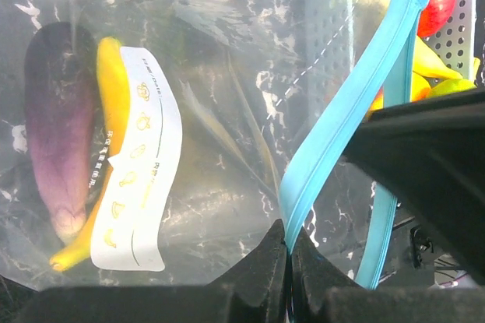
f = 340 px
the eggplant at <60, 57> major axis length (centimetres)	17.2
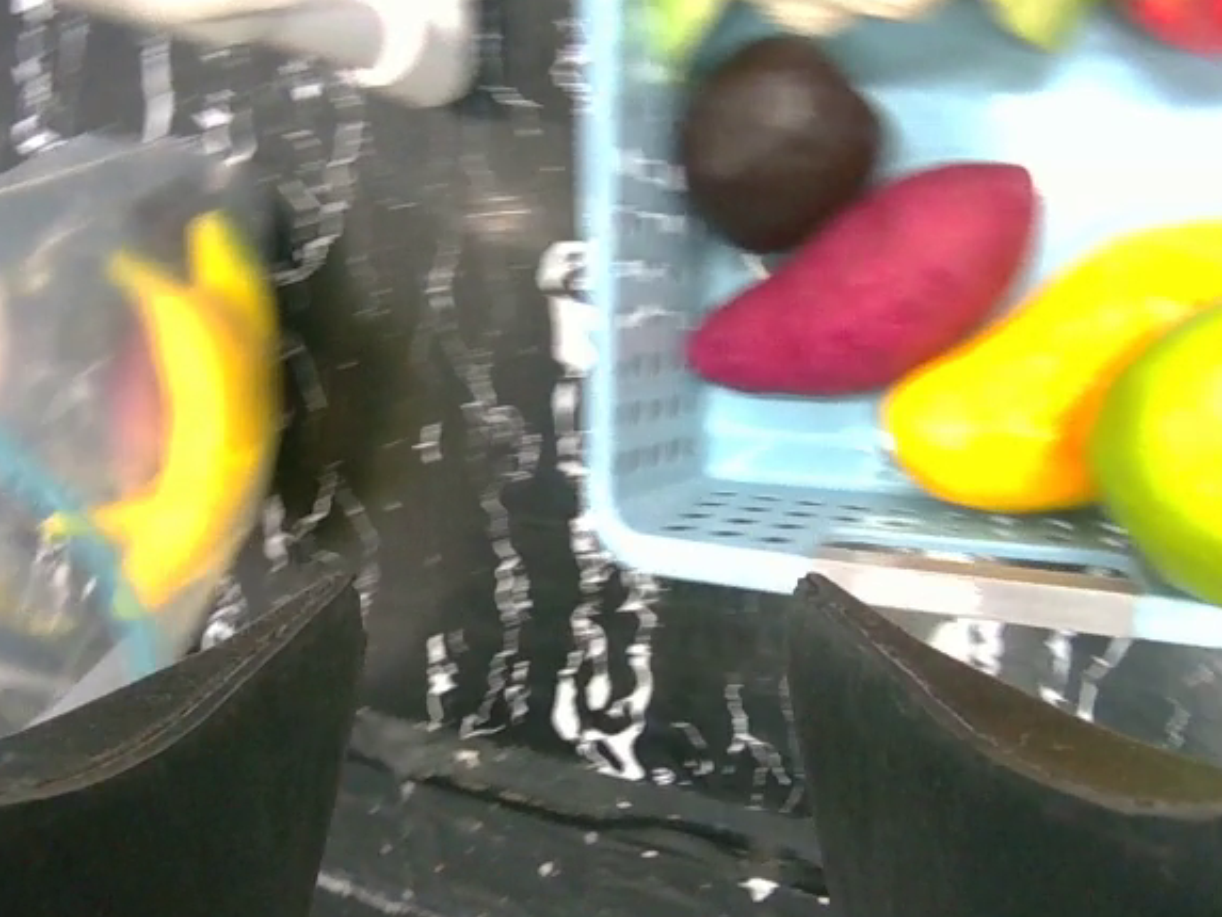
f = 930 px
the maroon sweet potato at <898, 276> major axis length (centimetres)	10.2
